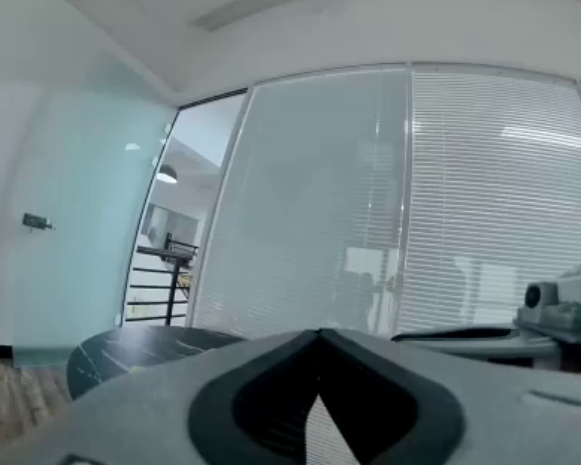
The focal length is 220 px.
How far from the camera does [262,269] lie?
46.38 inches

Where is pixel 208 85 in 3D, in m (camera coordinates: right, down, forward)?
(-0.770, -1.304, 1.773)

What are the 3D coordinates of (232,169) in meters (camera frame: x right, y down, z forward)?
(-0.385, -0.406, 1.430)

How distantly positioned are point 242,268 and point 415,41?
1.747m

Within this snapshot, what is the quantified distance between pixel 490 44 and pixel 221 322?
7.595ft

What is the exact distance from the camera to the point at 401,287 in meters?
0.864

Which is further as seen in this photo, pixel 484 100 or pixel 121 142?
pixel 121 142

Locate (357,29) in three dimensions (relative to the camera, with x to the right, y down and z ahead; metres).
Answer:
(0.438, -1.453, 1.208)

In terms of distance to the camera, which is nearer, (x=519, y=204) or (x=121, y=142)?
(x=519, y=204)

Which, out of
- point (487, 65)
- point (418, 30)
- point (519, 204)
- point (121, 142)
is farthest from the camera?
point (121, 142)

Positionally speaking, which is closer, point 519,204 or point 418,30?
point 519,204

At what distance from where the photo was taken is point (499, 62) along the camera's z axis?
75.7 cm

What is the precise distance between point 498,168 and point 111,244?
101.93 inches

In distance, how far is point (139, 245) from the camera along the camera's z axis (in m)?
2.145

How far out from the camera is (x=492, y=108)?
2.577 ft

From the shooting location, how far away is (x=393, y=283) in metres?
0.885

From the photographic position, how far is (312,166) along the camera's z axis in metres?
1.172

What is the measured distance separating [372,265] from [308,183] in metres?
0.537

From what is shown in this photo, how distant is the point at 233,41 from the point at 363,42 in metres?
1.440

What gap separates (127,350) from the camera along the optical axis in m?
0.691

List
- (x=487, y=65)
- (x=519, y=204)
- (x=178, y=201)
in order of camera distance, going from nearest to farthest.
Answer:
(x=519, y=204) < (x=487, y=65) < (x=178, y=201)

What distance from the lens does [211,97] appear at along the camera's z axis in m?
1.757

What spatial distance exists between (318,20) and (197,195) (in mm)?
3606
